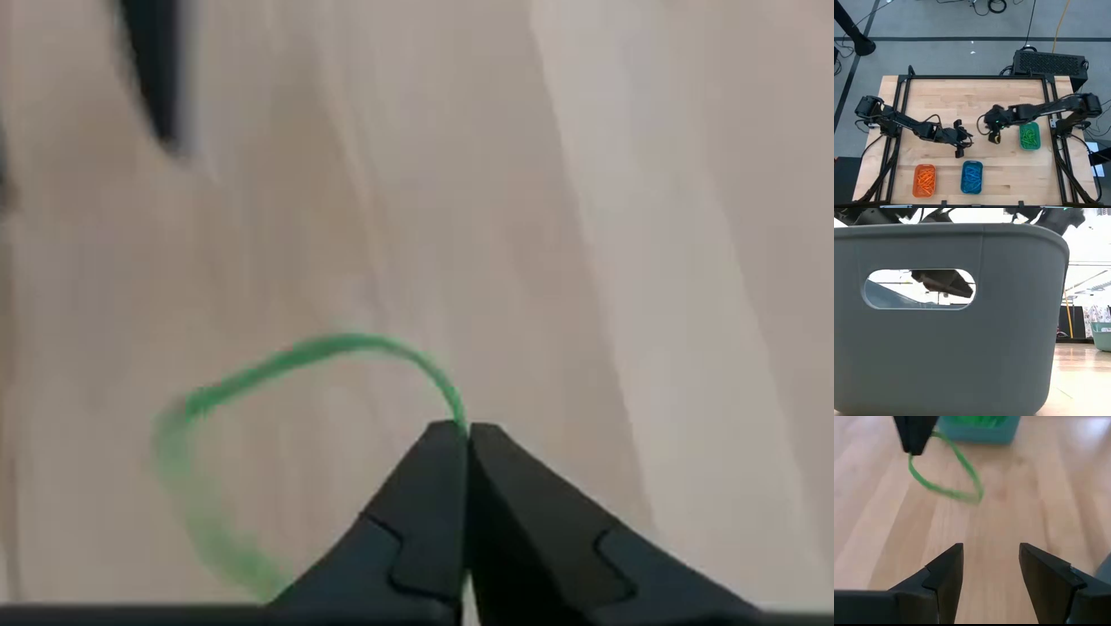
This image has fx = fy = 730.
Between the spot at 795,76 and the spot at 412,501, the more distant from the lens is the spot at 795,76.
The range from the camera to the spot at 48,197 is 9 inches.
In camera coordinates, the spot at 130,265 has a depth of 9 inches.
Judging by eye, the spot at 417,114 is 10 inches from the camera.
Going straight from the spot at 48,197 to the spot at 412,501 covers 8 inches.
